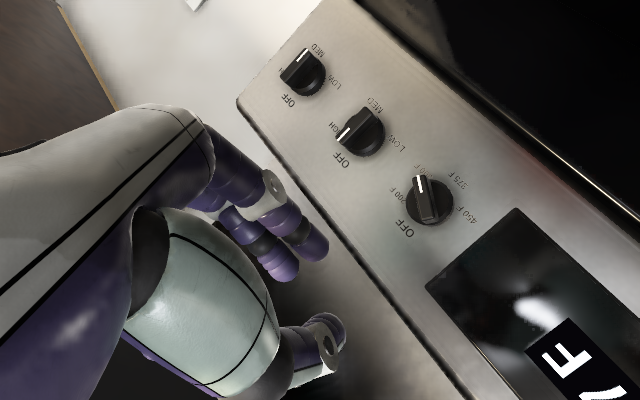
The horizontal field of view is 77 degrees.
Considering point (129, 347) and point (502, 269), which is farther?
point (129, 347)

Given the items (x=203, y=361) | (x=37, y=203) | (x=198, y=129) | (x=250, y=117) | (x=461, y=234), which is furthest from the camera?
(x=250, y=117)

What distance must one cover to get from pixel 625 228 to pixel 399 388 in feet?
0.787

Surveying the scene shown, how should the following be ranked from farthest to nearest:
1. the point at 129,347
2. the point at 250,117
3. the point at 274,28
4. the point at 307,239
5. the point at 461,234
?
the point at 274,28
the point at 250,117
the point at 129,347
the point at 461,234
the point at 307,239

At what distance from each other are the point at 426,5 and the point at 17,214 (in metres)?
0.357

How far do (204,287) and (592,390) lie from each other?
0.254 metres

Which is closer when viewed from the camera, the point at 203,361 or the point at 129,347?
the point at 203,361

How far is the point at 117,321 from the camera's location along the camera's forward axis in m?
0.068

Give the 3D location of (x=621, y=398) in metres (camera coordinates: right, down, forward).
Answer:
(0.169, 0.111, 0.228)

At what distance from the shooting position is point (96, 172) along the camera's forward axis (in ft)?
0.244

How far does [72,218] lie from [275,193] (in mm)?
95

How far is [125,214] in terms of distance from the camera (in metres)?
0.074

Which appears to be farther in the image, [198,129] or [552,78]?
[552,78]

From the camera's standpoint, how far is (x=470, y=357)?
10.57 inches

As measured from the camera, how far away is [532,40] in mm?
299

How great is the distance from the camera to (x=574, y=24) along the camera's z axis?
28.8cm

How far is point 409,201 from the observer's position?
0.296 meters

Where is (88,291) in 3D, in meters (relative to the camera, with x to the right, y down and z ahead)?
(-0.034, 0.014, 0.060)

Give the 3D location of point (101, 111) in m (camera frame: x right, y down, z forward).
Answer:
(-0.333, -0.135, 0.619)

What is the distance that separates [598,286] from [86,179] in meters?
0.275

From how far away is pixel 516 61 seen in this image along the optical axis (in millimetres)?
301

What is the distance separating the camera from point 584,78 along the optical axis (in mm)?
278

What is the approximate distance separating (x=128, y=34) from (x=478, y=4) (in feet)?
2.004
